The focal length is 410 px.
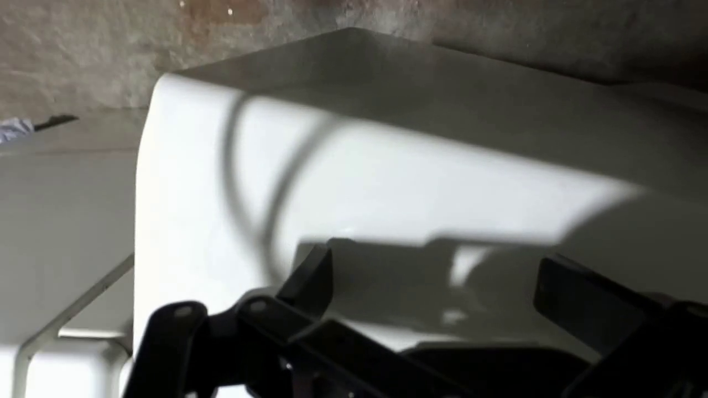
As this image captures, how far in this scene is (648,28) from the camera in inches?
33.29

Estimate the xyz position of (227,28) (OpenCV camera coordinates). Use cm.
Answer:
(-31.8, -42.7, 100.0)

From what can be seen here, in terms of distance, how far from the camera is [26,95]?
3.830 ft

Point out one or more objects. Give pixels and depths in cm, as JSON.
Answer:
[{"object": "white door", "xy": [398, 177], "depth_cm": 14.3}]

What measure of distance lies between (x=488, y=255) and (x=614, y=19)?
948 mm

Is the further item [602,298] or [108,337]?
[108,337]

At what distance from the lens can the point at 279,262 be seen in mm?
159

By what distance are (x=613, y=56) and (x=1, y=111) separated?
163.3cm

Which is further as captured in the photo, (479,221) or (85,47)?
(85,47)

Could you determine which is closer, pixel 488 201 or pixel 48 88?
pixel 488 201

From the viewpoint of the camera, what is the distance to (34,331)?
10.64 inches

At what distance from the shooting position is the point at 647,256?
0.14 m

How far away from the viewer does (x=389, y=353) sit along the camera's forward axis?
0.08 metres

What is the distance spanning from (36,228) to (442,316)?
1.530 ft

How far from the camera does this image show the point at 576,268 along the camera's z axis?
0.427 feet

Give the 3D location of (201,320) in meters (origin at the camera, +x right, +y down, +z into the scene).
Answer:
(-0.038, 0.029, 0.100)

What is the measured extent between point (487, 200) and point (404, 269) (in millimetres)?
39

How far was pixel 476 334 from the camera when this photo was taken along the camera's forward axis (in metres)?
0.15
